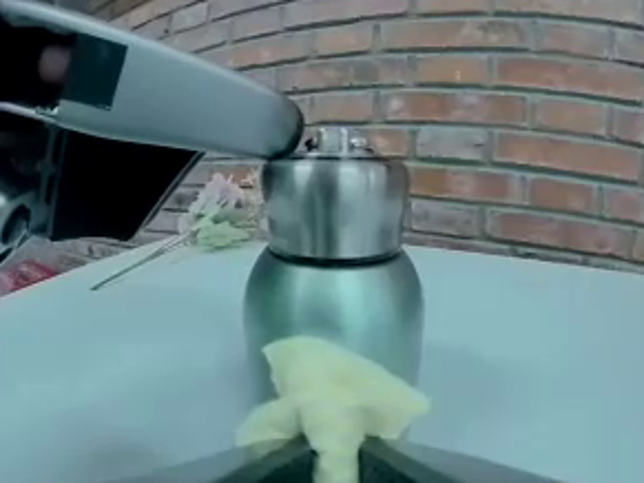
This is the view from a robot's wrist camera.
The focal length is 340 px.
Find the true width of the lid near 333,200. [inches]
1.9 in.

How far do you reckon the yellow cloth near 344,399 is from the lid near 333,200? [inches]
2.6 in.

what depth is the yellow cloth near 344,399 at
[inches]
4.2 in.

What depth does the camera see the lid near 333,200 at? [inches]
4.1 in.

